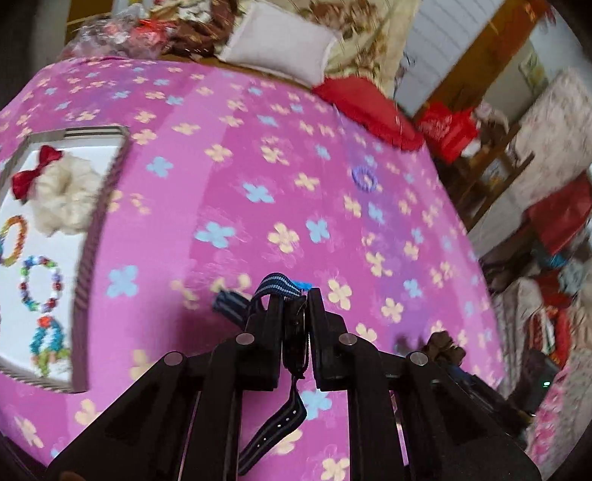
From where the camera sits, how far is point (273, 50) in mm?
641

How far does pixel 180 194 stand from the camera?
0.862 ft

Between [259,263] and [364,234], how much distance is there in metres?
0.186

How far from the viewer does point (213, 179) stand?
0.296 m

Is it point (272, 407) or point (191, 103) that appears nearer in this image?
point (272, 407)

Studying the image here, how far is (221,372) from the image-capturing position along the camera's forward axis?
0.194 feet

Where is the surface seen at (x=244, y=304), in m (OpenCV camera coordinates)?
(-0.040, 0.050, 0.172)

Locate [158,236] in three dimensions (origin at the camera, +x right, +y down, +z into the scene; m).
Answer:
(-0.151, -0.004, 0.224)

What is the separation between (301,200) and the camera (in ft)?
1.126

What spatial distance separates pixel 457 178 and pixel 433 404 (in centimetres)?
131.1

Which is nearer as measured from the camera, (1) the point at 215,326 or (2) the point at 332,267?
(1) the point at 215,326

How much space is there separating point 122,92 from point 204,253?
1.436ft

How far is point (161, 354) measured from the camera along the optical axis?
0.168 metres

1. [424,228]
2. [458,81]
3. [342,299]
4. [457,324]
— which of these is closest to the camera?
[342,299]

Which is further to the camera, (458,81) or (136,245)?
(458,81)

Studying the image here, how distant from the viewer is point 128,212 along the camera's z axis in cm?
22.0

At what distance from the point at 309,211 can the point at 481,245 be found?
1.735 metres

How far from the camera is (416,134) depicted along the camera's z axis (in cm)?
70.8

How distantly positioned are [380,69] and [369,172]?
73.0cm

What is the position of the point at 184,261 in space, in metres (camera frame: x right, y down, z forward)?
(-0.117, 0.022, 0.224)

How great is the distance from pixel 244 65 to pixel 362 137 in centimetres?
51.7

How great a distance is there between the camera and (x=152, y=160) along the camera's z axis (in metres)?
0.269

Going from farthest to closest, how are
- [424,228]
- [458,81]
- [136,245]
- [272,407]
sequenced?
1. [458,81]
2. [424,228]
3. [136,245]
4. [272,407]
